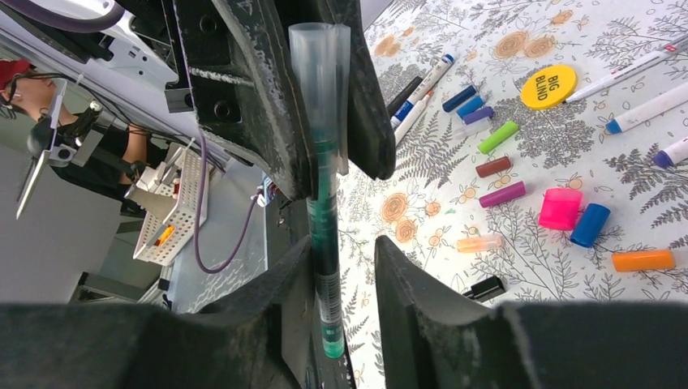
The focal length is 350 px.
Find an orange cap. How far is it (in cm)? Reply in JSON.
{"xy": [634, 261], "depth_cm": 22.9}
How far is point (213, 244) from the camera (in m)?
0.77
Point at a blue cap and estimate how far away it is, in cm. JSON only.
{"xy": [593, 219], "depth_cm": 25.4}
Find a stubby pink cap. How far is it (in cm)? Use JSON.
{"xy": [557, 214], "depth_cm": 27.3}
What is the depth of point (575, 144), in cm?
30.2
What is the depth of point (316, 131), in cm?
9.0
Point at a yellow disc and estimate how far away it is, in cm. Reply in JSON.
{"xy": [550, 85], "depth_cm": 34.3}
